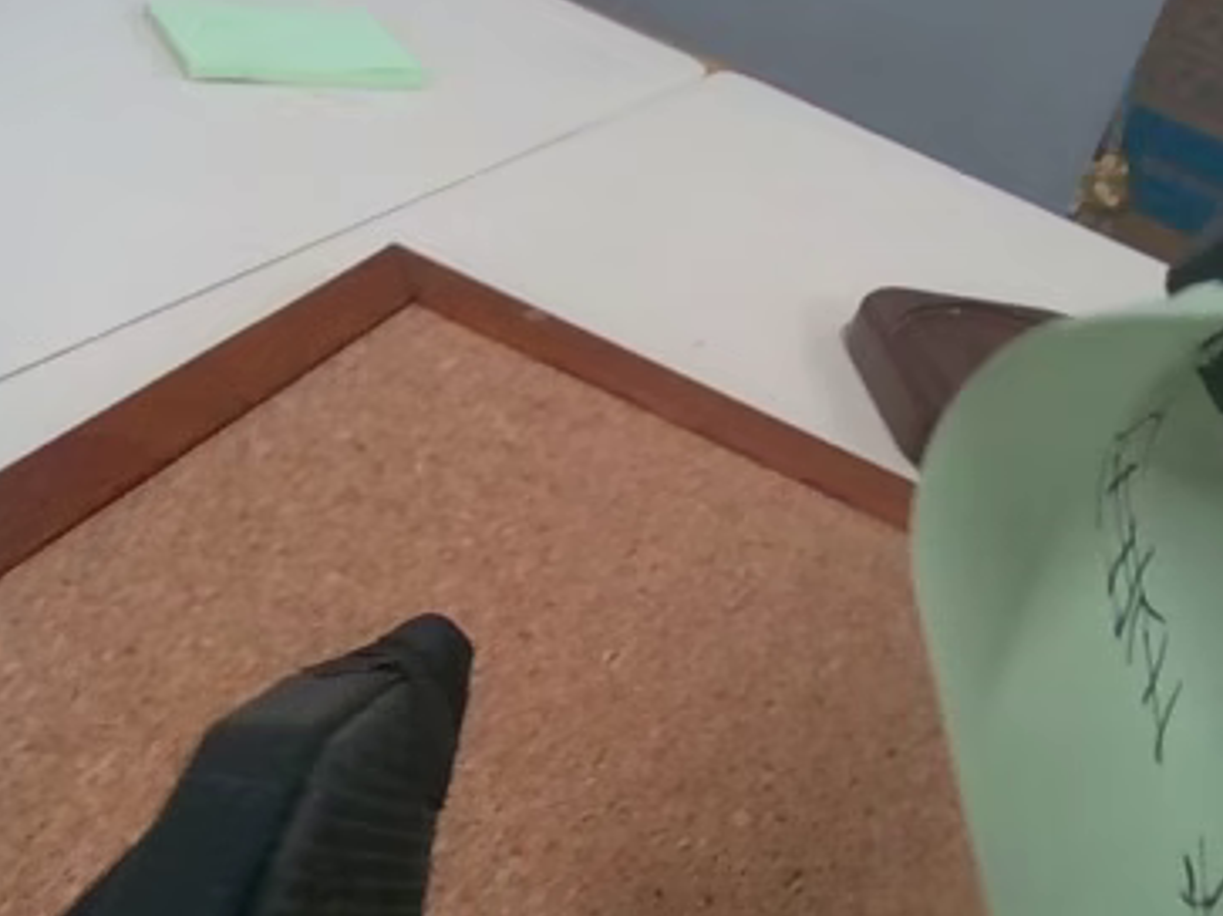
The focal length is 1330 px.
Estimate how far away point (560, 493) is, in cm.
27.2
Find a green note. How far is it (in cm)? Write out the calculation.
Position in the image: (267, 45)
Edges: (164, 36), (406, 53)
Apparent span = √((406 − 164)² + (53 − 36)²) = 243 px
Physical span ≈ 8.0 cm
Distance from the camera = focal length × physical span ÷ apparent span = 1330 × 8.0 ÷ 243 = 43.8 cm
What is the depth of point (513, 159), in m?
0.424
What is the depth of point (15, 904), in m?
0.171
